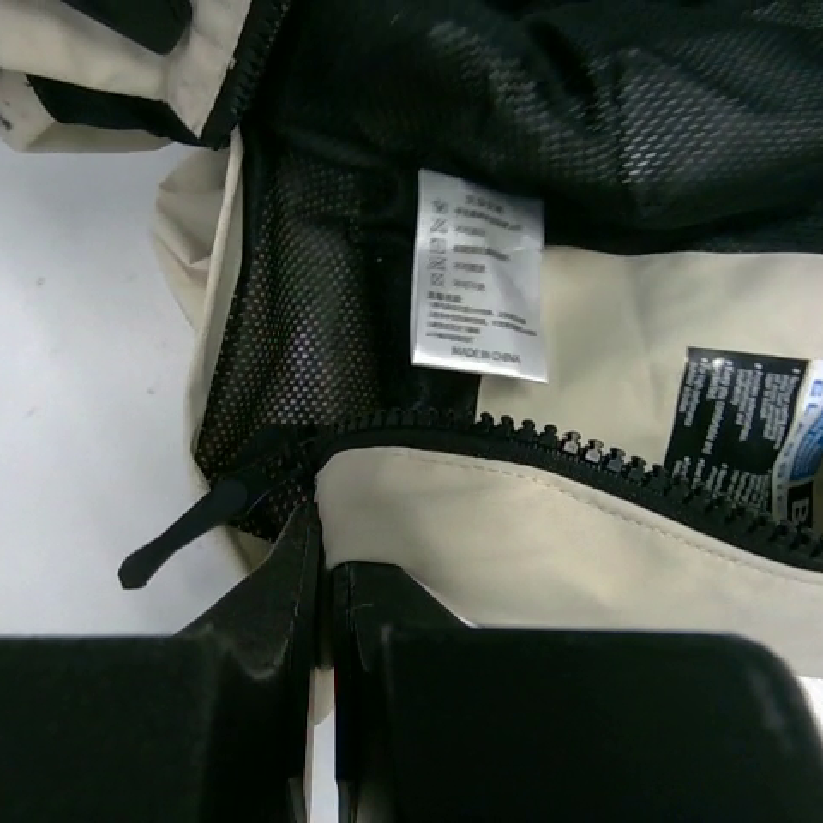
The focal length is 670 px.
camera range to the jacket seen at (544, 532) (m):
0.116
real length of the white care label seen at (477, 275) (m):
0.053
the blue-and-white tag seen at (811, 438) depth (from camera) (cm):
19.1
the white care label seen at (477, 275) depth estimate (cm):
18.5
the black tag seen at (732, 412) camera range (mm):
192
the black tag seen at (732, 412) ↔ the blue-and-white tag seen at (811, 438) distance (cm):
2.4
